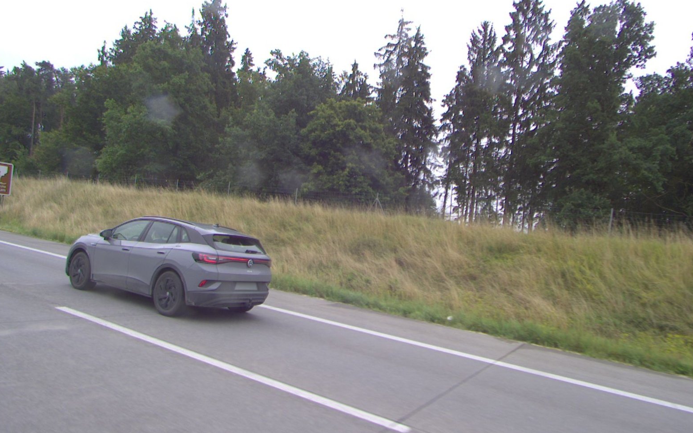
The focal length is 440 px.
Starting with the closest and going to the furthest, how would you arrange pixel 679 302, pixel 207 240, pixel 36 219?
pixel 207 240, pixel 679 302, pixel 36 219

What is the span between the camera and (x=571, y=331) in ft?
33.5

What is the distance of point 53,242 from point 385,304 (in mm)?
16313

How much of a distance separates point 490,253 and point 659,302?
5776 millimetres

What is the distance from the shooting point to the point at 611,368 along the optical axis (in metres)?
7.86

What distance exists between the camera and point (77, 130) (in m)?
56.8

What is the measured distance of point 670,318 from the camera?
1218cm

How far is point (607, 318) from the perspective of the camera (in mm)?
12297

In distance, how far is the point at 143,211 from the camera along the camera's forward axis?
28.1m

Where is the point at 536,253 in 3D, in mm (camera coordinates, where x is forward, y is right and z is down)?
(16349, 7201, 1331)

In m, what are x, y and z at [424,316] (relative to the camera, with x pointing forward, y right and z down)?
(11.65, 2.10, 2.60)

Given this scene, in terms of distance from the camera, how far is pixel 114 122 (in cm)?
4744

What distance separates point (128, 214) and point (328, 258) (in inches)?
622

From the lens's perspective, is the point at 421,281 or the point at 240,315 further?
the point at 421,281

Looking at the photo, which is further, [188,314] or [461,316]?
[461,316]

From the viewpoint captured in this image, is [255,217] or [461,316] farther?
[255,217]

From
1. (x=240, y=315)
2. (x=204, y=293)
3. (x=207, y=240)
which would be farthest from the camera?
(x=207, y=240)

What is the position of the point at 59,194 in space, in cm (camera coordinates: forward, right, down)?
(3493, -2214, -161)

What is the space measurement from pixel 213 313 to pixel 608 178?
31223mm

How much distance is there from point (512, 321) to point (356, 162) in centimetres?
2143

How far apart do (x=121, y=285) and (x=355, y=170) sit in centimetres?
2383

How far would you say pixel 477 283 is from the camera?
15447 millimetres

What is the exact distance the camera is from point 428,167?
4908 centimetres
